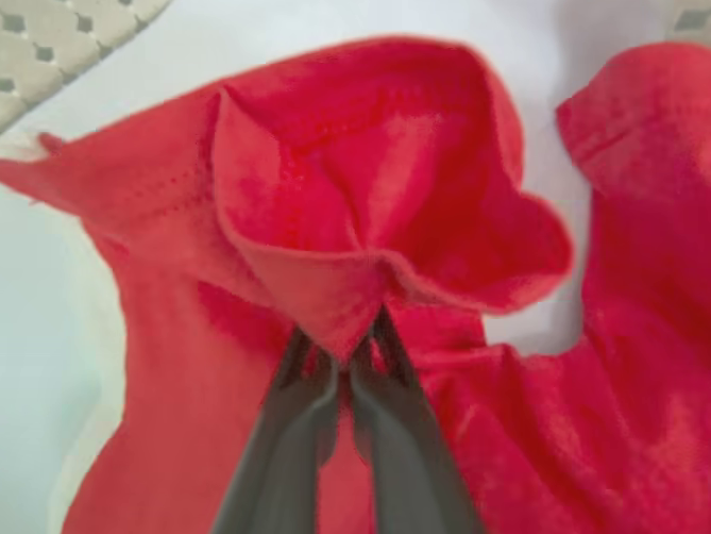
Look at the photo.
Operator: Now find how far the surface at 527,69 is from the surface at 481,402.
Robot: My estimate is 9.8 cm.
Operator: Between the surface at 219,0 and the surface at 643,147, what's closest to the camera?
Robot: Should be the surface at 643,147.
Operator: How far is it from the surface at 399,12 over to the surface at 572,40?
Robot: The distance is about 5.0 cm.
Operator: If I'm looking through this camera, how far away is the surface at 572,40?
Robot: The depth is 14.7 cm.
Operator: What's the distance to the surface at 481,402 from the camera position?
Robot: Roughly 14.0 cm from the viewpoint.
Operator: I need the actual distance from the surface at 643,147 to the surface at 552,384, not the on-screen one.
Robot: That's roughly 6.4 cm.
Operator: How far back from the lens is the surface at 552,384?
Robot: Depth: 14.0 cm.
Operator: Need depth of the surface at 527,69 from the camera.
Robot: The surface at 527,69 sits about 15.5 cm away.
